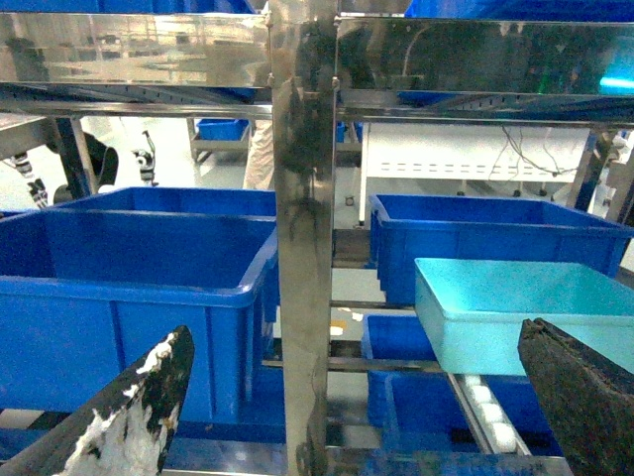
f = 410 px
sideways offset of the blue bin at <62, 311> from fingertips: Left: 28 centimetres.
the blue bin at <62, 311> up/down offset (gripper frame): Down: 20 centimetres.
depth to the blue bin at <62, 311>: 42 centimetres.
